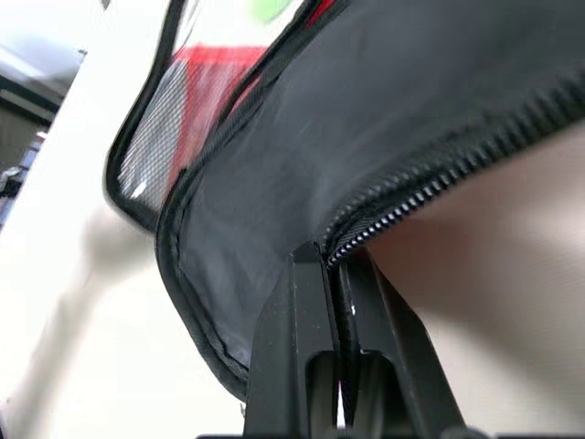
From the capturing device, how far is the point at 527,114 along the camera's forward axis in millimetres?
76

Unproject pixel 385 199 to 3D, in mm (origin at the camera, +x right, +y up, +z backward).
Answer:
(20, 4, -74)

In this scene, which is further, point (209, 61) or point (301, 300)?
point (209, 61)

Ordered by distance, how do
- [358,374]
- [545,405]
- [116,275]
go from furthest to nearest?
[116,275] → [545,405] → [358,374]

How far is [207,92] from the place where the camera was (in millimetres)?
219

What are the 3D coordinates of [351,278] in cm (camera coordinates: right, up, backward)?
(1.3, -1.2, -7.3)

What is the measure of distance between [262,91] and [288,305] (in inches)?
5.08

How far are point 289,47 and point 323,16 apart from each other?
2.1cm

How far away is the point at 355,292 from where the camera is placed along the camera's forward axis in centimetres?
7.0

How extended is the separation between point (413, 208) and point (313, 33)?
0.397 ft

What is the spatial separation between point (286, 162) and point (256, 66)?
0.086 metres

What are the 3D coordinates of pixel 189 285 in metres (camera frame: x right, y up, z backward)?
(-0.045, -0.030, -0.165)

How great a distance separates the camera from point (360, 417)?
6.4 cm

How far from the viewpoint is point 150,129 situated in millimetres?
240

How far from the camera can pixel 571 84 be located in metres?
0.071

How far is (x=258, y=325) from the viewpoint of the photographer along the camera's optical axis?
0.069 m

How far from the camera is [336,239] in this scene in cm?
7.9

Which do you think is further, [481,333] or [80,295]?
[80,295]

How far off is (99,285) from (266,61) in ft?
0.662

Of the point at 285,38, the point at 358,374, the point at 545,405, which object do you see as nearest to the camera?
the point at 358,374

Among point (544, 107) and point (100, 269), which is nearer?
point (544, 107)

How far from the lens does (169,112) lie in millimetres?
235

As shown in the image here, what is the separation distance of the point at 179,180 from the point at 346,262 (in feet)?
0.482
